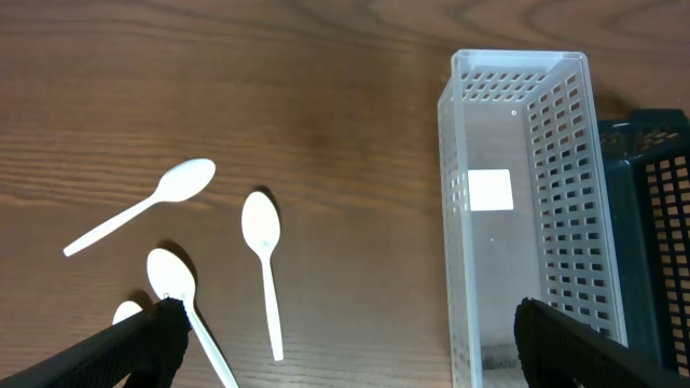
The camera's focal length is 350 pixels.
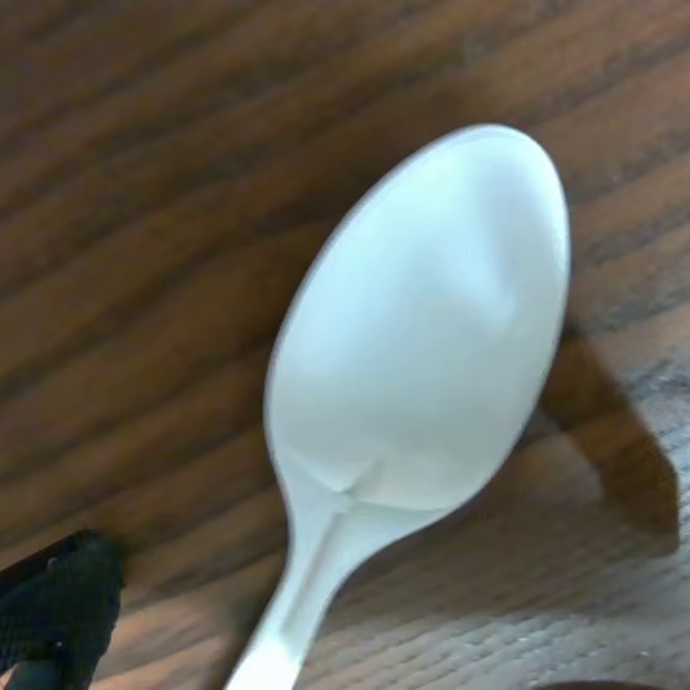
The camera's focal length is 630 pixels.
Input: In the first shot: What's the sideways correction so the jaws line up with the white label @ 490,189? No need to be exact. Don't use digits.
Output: Sixteen centimetres right.
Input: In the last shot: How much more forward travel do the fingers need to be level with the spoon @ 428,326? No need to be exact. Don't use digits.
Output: One centimetre.
